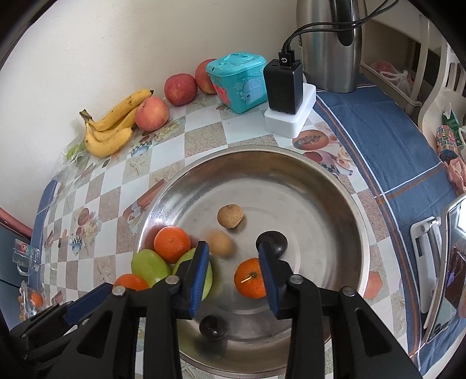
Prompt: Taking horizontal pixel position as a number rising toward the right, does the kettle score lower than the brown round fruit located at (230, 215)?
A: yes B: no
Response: B

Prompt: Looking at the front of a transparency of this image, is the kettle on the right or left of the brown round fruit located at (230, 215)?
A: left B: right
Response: B

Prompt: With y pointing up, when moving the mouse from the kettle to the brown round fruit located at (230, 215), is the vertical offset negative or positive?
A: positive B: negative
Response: B

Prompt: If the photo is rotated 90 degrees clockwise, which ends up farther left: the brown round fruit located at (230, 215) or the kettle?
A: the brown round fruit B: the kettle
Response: A

